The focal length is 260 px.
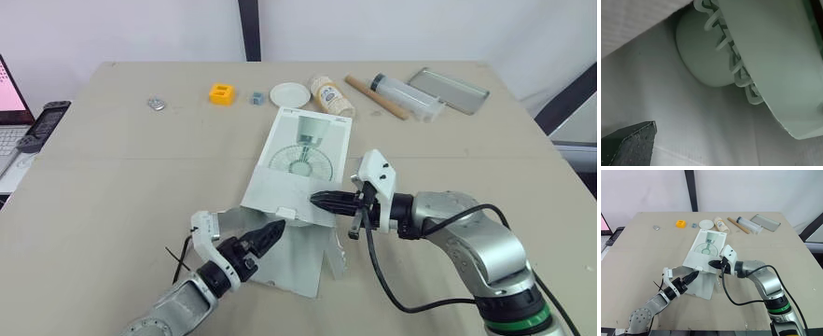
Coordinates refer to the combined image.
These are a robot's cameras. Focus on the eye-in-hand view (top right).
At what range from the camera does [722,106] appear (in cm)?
17.3

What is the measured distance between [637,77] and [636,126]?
0.031 meters

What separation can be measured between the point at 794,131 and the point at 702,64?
0.065 metres

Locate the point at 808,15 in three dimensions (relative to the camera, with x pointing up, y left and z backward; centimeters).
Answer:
(1.9, -2.7, -7.4)

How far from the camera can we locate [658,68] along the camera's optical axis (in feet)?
0.427

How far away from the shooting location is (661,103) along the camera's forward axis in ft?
0.400

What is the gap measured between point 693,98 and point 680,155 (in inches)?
1.43

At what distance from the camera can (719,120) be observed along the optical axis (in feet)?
0.534

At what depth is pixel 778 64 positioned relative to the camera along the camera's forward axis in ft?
0.284

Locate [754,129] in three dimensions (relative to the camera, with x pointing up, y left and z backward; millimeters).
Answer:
(-36, -33, -202)

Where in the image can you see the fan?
(708, 60)

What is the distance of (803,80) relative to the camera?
0.088 m

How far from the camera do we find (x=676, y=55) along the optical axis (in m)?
0.148

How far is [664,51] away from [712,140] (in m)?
0.055

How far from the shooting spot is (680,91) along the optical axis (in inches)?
5.48

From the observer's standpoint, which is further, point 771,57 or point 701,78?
point 701,78

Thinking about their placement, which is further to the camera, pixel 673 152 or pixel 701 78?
pixel 701 78

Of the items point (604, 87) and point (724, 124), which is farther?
point (724, 124)
